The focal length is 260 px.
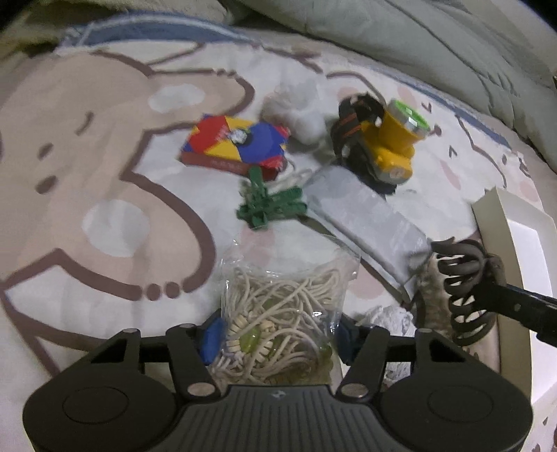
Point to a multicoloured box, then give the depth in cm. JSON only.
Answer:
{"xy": [237, 143], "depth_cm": 21.7}

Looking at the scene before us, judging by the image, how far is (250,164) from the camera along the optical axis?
0.212 m

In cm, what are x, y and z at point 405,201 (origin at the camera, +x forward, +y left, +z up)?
(25.6, -13.9, 5.8)

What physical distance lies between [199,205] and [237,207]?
0.103 ft

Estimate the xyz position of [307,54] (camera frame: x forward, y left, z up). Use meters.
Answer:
(0.282, -0.040, 0.278)

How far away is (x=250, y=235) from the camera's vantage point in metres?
0.202

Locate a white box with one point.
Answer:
(515,243)

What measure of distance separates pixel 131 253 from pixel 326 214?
156 mm

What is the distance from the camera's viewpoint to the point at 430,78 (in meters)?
0.416

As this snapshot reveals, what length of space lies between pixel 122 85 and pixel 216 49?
5.38 inches

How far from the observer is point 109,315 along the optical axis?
0.493ft

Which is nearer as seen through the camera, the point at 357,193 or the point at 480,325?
the point at 480,325

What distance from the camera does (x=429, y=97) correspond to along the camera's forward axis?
0.317m

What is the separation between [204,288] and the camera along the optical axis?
0.581ft

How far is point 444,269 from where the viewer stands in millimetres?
180

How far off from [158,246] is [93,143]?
0.140m

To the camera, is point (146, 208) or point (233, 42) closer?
point (146, 208)

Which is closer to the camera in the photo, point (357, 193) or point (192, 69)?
point (357, 193)

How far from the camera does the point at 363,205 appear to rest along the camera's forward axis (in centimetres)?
21.7

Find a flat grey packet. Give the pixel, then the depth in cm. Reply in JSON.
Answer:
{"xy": [366, 223], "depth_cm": 20.9}
